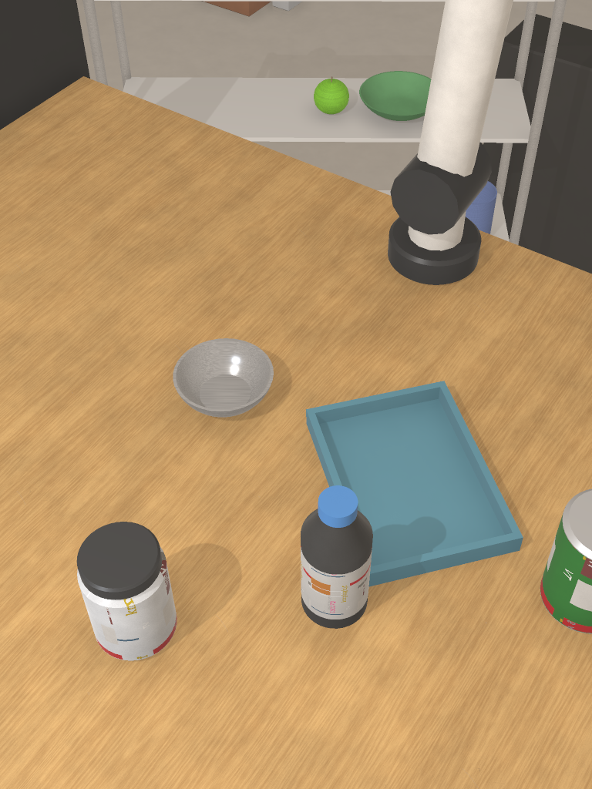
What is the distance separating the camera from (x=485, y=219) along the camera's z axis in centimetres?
202.3

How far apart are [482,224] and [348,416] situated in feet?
3.771

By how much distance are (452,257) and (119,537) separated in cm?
52.5

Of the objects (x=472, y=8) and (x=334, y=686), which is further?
(x=472, y=8)

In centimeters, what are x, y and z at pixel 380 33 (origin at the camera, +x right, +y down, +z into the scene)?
(27.4, -117.0, 324.7)

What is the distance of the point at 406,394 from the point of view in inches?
38.99

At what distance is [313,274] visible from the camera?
1.142 metres

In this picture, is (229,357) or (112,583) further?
(229,357)

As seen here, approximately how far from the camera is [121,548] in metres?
0.765

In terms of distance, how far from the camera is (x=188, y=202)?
1235 mm

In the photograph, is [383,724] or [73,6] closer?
[383,724]

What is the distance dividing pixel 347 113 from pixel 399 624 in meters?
1.308

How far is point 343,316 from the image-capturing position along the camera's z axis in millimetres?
1095

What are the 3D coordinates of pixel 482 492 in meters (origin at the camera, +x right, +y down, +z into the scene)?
(0.173, 0.091, 0.929)

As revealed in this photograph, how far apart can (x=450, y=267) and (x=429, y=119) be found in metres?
0.173

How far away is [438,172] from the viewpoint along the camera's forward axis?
102.9 cm

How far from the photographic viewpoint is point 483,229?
2042 mm
